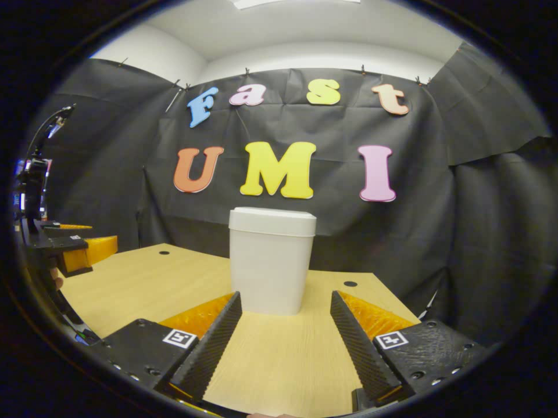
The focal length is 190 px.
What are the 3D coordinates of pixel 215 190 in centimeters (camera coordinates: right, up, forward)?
(-31.7, 10.5, 89.3)

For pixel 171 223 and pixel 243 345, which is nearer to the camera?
pixel 243 345

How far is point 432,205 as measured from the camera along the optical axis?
0.637 metres

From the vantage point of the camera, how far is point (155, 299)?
1.201 ft

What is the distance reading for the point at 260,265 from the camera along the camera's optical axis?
396 mm

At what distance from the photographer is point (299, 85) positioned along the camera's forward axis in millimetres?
847

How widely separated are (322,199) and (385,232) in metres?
0.326

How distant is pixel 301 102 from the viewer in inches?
33.13

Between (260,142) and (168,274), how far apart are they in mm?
781

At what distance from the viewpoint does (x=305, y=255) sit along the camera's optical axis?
1.291ft

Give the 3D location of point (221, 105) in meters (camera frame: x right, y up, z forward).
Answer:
(-0.362, 0.722, 0.940)

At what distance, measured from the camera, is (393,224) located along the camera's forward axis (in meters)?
0.694

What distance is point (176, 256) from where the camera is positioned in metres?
0.751

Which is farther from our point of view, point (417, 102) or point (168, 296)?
point (417, 102)

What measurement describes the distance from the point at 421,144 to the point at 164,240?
150.6 centimetres

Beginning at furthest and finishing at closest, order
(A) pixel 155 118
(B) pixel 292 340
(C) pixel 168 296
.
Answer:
(A) pixel 155 118, (C) pixel 168 296, (B) pixel 292 340

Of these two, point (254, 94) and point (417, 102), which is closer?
point (417, 102)

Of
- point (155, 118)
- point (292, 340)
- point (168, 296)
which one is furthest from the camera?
point (155, 118)

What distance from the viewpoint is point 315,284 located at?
608mm

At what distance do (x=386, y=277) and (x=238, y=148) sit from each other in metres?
1.025

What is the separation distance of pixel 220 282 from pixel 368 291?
1.686 ft

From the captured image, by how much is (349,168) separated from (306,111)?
1.372 feet

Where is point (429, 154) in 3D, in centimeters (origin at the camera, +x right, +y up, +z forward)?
(72.1, 31.4, 63.6)
